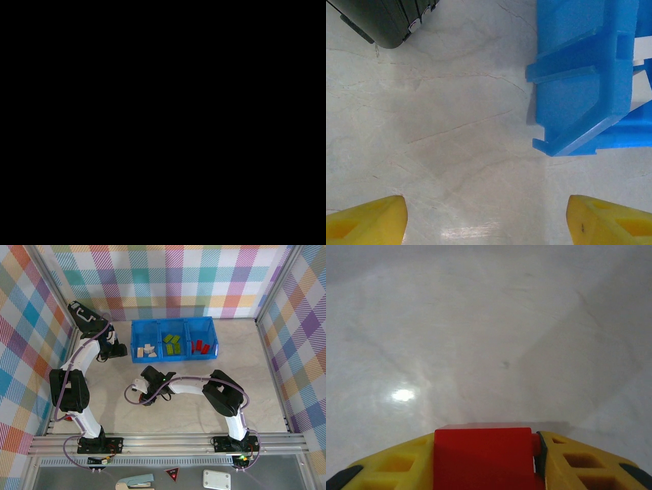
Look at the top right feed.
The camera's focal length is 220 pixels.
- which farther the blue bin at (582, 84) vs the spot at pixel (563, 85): spot at pixel (563, 85)
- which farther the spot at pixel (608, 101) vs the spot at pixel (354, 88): spot at pixel (354, 88)
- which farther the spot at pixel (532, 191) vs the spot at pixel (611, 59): spot at pixel (532, 191)
